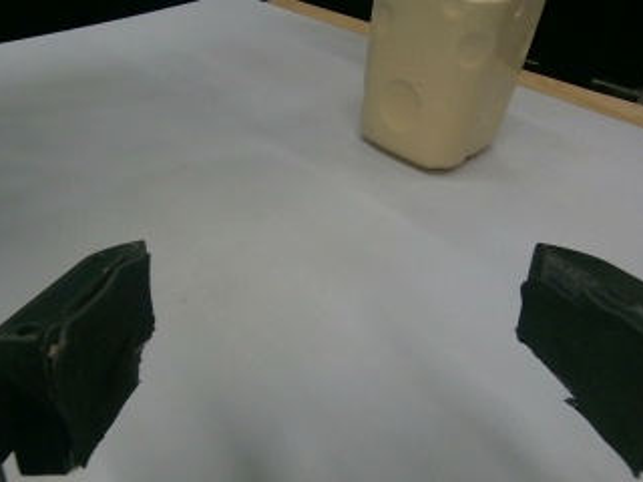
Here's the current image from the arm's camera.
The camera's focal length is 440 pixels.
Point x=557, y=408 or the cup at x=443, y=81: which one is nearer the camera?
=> point x=557, y=408
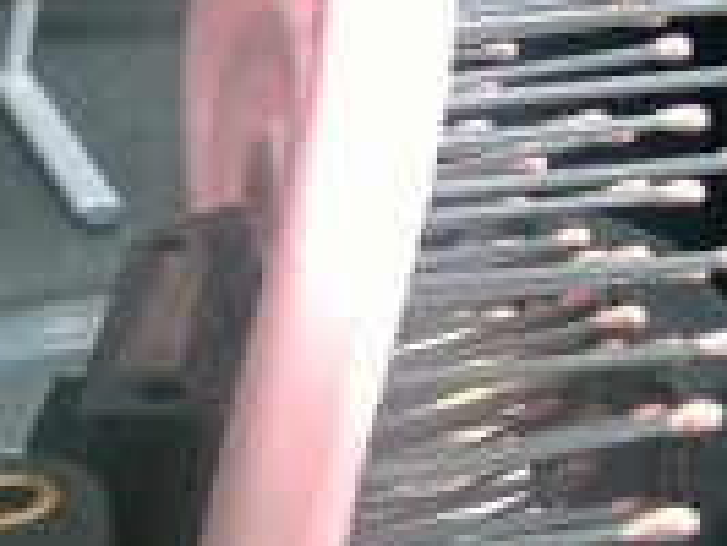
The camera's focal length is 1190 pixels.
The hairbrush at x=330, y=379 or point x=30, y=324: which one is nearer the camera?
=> hairbrush at x=330, y=379
